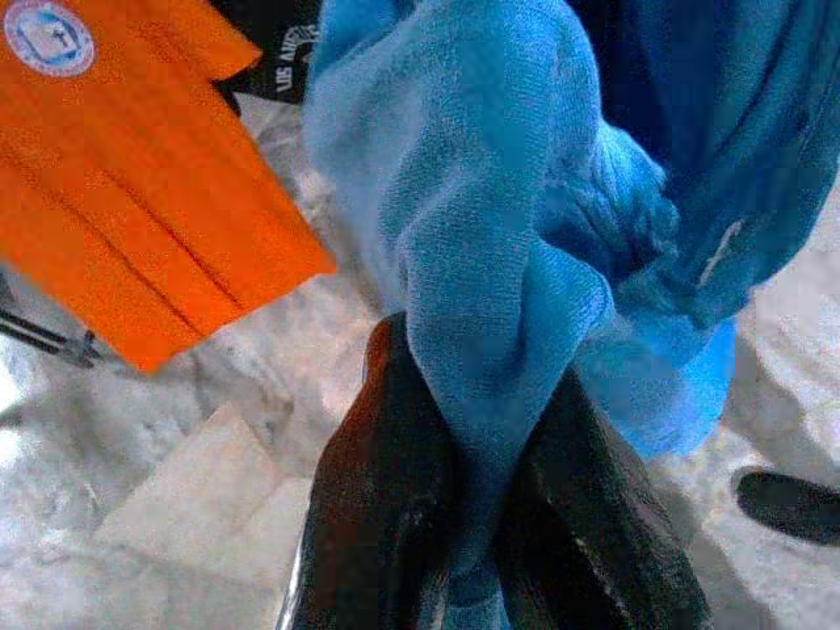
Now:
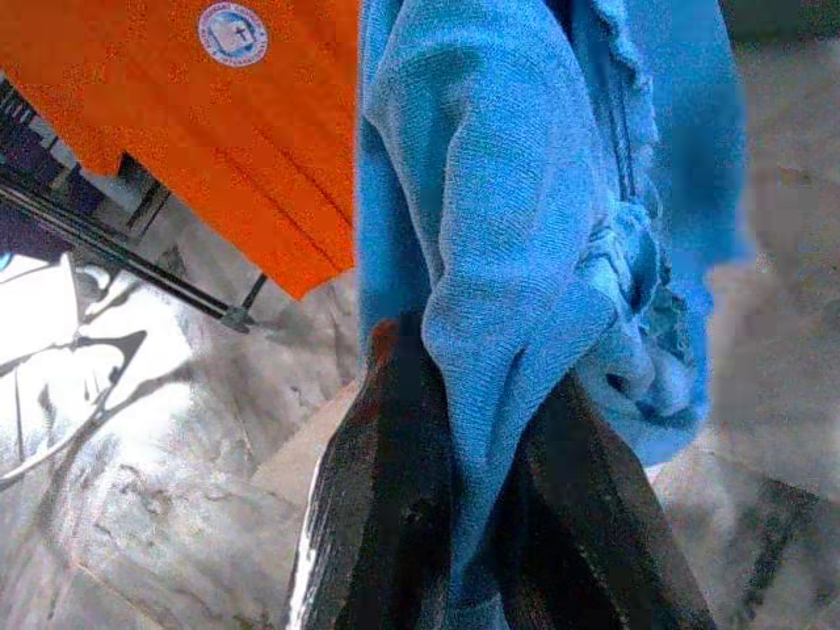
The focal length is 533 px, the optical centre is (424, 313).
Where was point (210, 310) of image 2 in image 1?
[44, 344]
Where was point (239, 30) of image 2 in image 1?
[58, 34]
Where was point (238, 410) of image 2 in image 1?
[80, 455]
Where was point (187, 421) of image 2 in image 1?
[14, 475]
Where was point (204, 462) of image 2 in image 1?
[35, 520]
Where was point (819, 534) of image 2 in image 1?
hidden
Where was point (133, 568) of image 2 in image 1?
out of view
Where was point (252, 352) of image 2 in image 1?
[97, 389]
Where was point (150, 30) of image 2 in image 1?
out of view
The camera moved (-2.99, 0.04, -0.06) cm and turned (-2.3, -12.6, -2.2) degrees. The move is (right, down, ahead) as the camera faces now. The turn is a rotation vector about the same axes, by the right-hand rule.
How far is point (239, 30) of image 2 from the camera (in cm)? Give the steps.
Match in image 1: (58, 34)
Lens distortion: small
Corrected for the turn = (58, 34) rotated by (2.3, 12.6, 2.2) degrees = (214, 29)
Parallax in x = 214 − 239 = -25 px
Pixels from centre = 214 − 424 = -210 px
Depth = (focal length × move right − pixels from centre × move ahead) ÷ parallax = (533 × (-2.99) − (-210) × (-0.06)) ÷ (-25) = (-1593.67 − 12.6) ÷ (-25) = -1606.27 ÷ (-25) = 64.3 cm
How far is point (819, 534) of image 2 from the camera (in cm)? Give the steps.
Match in image 1: hidden, so can't triangulate
Estimated depth ≈ 60.5 cm
